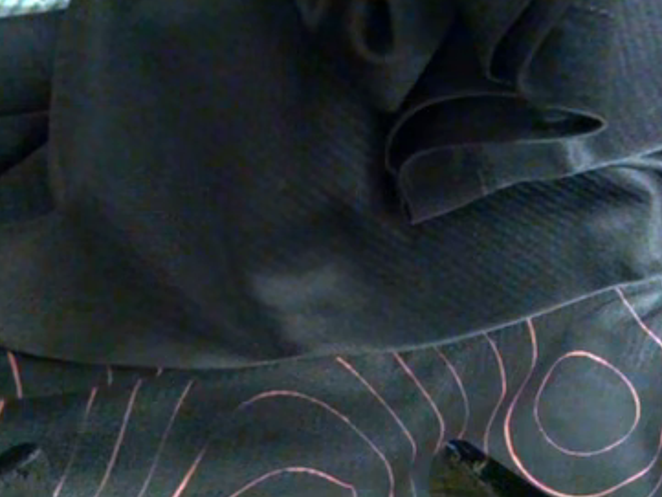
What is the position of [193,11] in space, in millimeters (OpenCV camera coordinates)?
(-24, -41, 103)

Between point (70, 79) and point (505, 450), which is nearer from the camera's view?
point (70, 79)

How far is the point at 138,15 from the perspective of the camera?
0.324ft

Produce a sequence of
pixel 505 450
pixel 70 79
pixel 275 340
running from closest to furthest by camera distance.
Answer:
pixel 70 79 → pixel 275 340 → pixel 505 450

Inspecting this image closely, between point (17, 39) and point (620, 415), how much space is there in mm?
180

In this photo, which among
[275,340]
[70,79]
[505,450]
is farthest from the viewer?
[505,450]

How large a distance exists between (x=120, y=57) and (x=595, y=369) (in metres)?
0.147

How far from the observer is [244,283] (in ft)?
0.369

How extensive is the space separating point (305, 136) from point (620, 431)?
0.443 feet

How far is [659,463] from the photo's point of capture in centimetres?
19.9

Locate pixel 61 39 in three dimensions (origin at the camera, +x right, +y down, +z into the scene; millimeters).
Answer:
(-45, -35, 94)

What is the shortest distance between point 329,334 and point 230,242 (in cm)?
2.7

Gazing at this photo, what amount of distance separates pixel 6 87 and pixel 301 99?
2.04 inches

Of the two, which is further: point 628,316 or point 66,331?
point 628,316

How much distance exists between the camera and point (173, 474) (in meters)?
0.126

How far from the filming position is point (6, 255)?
0.100 m

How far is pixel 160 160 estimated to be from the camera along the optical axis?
0.104 metres

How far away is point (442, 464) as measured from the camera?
0.095 meters

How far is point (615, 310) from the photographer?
0.172 meters

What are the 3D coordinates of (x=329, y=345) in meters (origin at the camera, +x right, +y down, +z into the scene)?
(-0.001, 0.020, 0.120)

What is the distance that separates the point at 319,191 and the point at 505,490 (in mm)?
60

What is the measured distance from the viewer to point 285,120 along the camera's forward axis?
4.36 inches

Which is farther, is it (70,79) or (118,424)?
(118,424)
